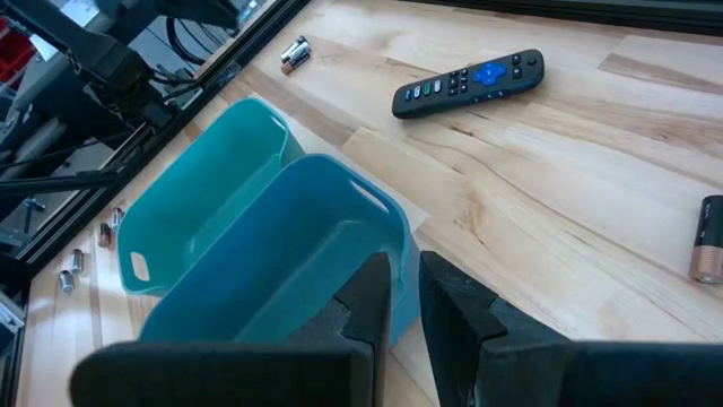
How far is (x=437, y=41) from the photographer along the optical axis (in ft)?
1.396

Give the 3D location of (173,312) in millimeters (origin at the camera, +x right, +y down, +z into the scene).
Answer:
(-152, 82, 285)

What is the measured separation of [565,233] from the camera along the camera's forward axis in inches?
9.47

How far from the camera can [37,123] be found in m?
0.931

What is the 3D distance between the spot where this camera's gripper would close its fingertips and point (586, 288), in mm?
165

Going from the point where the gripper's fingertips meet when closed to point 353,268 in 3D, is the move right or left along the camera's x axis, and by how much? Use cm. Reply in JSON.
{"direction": "left", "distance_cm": 2.3}

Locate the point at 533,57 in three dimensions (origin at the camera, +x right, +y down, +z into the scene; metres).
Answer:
(0.142, -0.129, 0.311)

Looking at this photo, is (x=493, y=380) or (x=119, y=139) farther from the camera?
(x=119, y=139)

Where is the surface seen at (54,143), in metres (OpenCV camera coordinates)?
(-0.768, -0.159, 0.890)

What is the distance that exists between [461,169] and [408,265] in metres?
0.134

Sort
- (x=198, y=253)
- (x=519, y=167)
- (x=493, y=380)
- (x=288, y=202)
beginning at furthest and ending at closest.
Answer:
(x=198, y=253) > (x=288, y=202) > (x=519, y=167) > (x=493, y=380)

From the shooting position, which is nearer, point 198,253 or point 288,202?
point 288,202

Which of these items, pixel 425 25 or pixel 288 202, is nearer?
pixel 288 202

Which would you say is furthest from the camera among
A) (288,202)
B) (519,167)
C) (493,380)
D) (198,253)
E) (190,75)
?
(190,75)

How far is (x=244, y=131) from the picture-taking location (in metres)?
0.422

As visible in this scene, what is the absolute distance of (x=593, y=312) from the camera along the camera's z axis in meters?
0.209

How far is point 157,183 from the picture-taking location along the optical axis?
400 mm

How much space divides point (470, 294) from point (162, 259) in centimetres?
41.0

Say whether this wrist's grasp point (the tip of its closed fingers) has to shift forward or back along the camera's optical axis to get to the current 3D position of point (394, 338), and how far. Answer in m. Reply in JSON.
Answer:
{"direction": "forward", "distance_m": 0.142}

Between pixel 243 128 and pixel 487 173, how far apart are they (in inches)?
10.87

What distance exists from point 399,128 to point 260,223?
17.1 centimetres

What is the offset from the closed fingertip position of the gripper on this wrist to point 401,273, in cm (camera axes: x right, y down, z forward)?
(0.8, 1.7, 9.1)

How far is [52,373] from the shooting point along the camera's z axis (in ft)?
1.479

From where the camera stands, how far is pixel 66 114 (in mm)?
885

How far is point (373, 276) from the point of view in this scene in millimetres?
86

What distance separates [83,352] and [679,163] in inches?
24.48

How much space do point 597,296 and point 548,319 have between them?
3.0 cm
